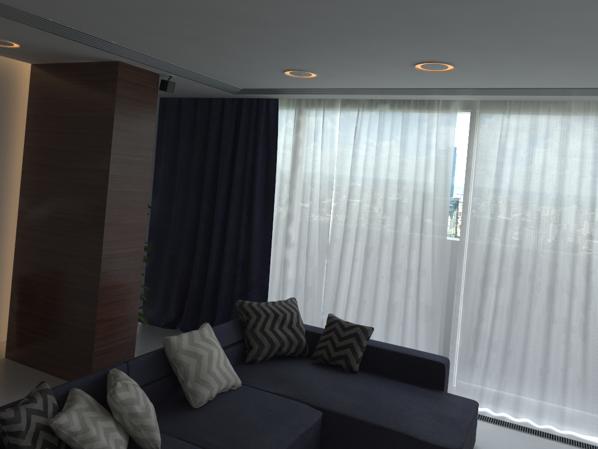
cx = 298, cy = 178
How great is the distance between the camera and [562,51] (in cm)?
272

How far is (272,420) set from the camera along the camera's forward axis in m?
3.09

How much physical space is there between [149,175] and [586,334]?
368cm

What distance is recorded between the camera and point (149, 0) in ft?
8.14

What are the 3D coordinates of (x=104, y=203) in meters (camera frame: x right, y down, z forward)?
(-1.51, 0.19, 4.00)

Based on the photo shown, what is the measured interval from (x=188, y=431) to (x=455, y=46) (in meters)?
2.58

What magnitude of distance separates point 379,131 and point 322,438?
2.61m

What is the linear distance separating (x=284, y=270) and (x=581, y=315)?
8.55 feet

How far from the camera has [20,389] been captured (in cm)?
389

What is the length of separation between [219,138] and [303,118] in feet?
3.28

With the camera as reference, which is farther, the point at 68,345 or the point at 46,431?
the point at 68,345

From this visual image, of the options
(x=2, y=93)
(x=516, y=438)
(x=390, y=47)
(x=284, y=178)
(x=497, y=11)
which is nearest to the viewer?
(x=497, y=11)

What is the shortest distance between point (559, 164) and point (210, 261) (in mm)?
3436

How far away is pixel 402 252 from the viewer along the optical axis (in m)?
4.68

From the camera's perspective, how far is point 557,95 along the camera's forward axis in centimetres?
380

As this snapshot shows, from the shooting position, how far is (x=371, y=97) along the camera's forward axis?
4632 millimetres

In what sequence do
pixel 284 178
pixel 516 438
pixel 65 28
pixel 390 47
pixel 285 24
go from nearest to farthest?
pixel 285 24, pixel 390 47, pixel 65 28, pixel 516 438, pixel 284 178

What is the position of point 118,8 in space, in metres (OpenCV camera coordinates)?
(-0.92, -0.87, 2.65)

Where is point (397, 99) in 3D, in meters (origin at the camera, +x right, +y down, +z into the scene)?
(0.88, -0.71, 4.60)

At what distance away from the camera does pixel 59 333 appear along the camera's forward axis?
13.7 feet

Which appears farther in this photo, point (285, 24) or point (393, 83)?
point (393, 83)

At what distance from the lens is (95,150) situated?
13.4 ft

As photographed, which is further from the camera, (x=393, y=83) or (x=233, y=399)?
(x=393, y=83)
